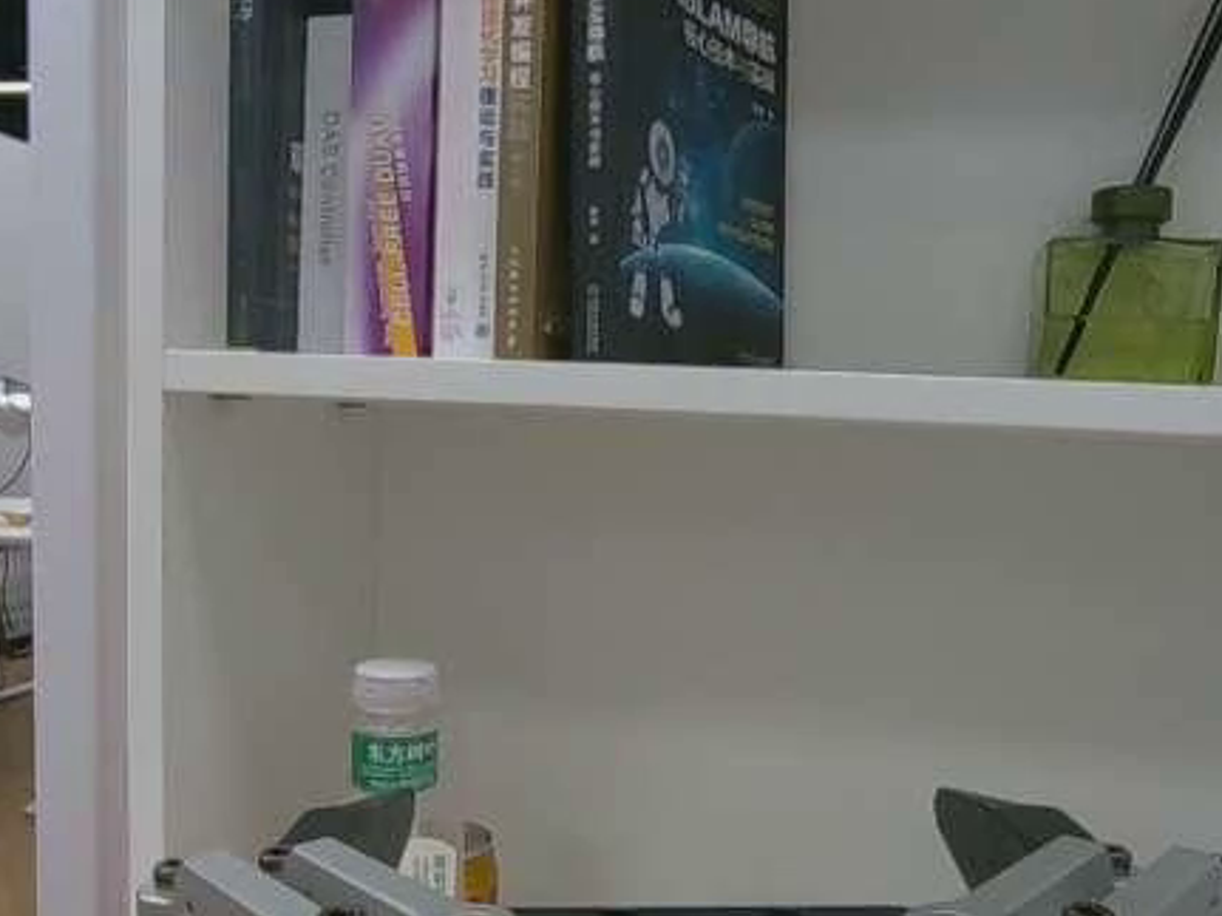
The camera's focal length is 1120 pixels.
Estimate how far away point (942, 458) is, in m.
0.658
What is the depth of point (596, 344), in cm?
49.8
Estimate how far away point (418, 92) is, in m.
0.520
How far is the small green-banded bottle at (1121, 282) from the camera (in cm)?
56.3
